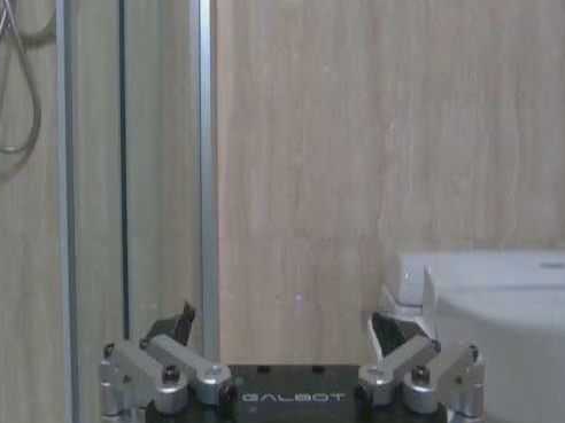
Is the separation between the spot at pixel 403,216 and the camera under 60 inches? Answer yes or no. Yes
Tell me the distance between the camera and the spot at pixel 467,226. 33.1 inches
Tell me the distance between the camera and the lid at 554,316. 18.7 inches
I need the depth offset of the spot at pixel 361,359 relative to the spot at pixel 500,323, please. 13.0 inches
